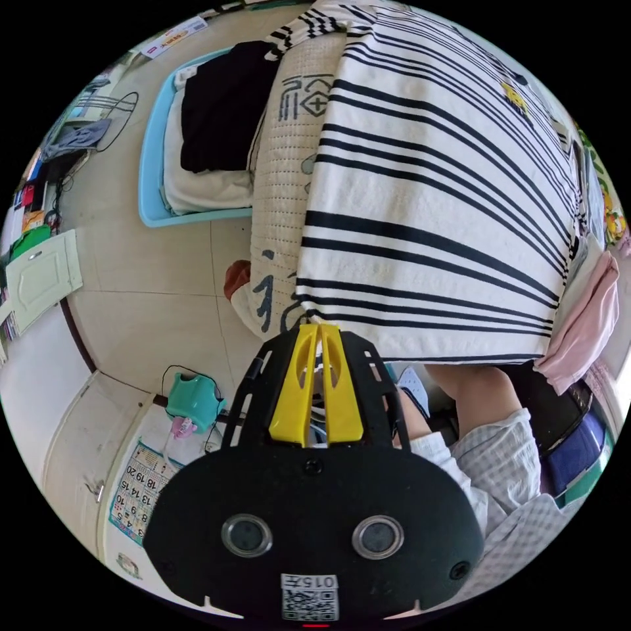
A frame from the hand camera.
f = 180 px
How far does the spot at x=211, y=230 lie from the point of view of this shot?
56.3 centimetres
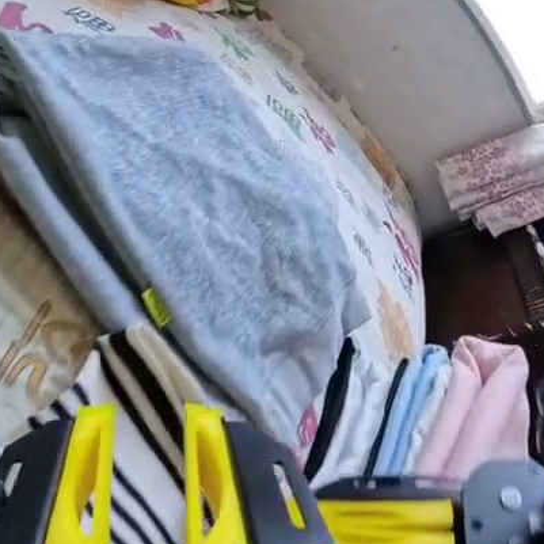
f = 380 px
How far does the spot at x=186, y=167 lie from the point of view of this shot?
31.3 centimetres
